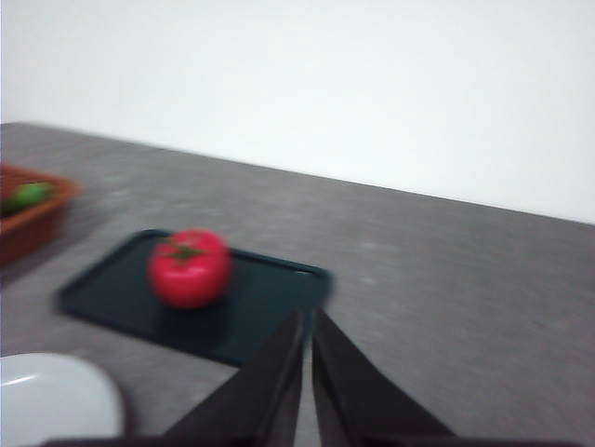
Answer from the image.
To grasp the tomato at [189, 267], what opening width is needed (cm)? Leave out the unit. 8.0
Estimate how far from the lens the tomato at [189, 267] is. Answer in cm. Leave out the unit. 40.7
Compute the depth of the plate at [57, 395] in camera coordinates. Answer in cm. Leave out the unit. 33.6
